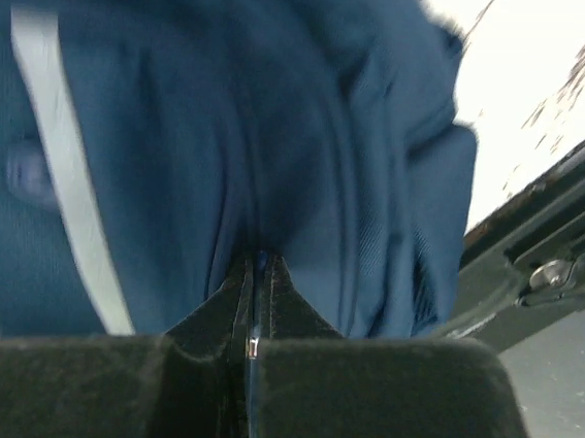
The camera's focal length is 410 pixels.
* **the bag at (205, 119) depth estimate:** 14.5 centimetres.
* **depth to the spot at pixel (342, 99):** 14.7 centimetres.
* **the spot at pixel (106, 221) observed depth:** 16.1 centimetres.
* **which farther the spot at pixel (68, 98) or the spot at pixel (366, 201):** The spot at pixel (366, 201).
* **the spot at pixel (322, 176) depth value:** 15.3 centimetres.
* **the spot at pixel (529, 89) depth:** 18.3 centimetres.
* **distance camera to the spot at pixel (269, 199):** 15.6 centimetres.
